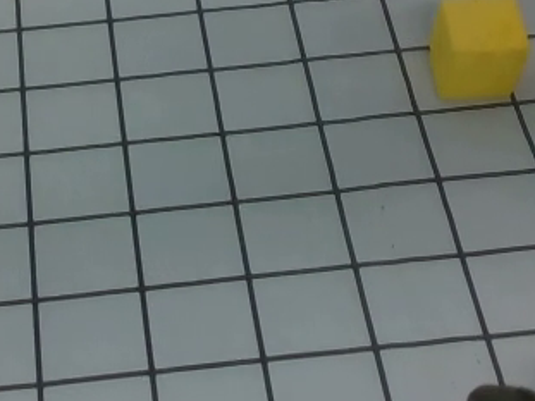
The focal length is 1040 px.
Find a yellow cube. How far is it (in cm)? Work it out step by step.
Location: (480, 45)
Opposite edges: (428, 51), (528, 47)
Apparent size = sqrt((528 - 428)**2 + (51 - 47)**2) = 100 px
Real size ~ 5.3 cm
Depth = focal length * real size / apparent size = 1040 * 5.3 / 100 = 55.1 cm
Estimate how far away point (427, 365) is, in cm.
48.0
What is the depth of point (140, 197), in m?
0.540
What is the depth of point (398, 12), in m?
0.606
